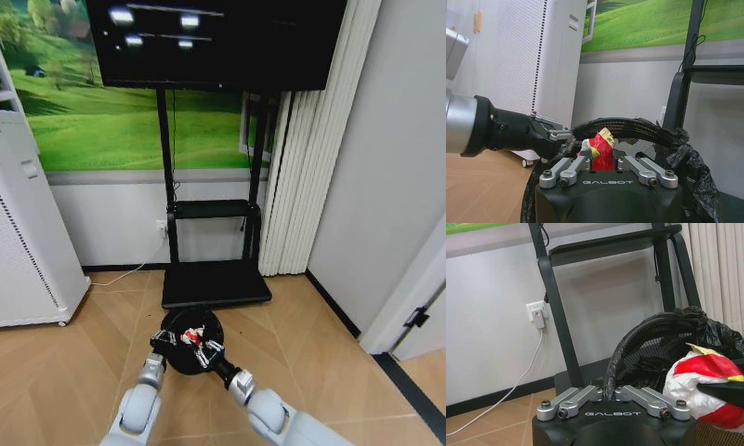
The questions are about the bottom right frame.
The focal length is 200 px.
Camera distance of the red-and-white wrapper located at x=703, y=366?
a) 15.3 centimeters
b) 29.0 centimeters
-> a
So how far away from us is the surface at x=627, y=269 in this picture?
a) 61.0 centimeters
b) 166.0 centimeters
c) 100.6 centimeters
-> c
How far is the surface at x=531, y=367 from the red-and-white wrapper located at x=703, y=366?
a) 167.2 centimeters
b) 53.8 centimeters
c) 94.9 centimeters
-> c
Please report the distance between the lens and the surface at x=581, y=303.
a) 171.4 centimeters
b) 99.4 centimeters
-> b
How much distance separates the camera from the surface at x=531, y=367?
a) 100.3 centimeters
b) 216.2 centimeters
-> a
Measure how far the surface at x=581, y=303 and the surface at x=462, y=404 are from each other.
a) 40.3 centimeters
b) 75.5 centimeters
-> b
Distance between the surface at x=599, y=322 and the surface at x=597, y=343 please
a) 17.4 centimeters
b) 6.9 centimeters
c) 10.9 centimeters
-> c
